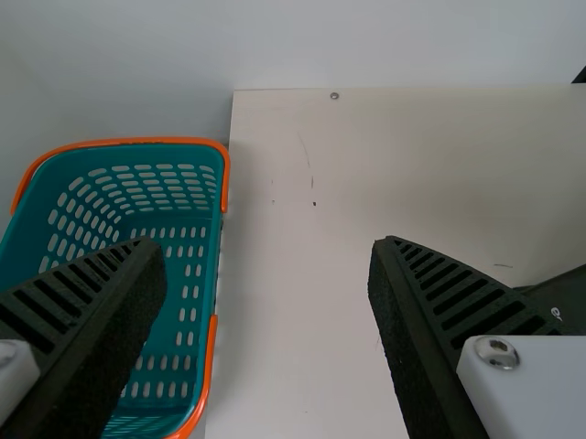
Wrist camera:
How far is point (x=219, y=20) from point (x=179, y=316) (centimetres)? 43.2 cm
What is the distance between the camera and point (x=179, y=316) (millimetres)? 539 mm
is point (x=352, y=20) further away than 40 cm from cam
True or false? true
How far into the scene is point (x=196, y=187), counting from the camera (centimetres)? 55.8 cm
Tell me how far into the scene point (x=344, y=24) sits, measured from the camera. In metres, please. 0.499 m
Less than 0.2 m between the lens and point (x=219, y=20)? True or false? false
